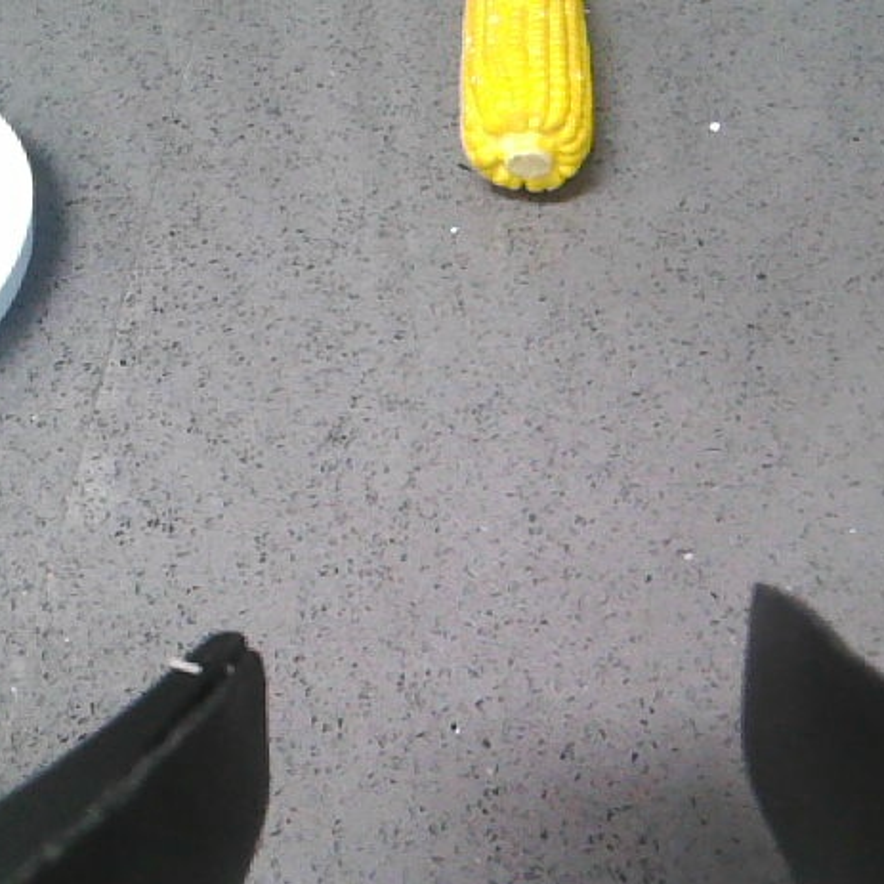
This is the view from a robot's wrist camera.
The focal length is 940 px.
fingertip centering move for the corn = Right by 0.7 cm, up by 7.9 cm.
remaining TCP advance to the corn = 28.1 cm.
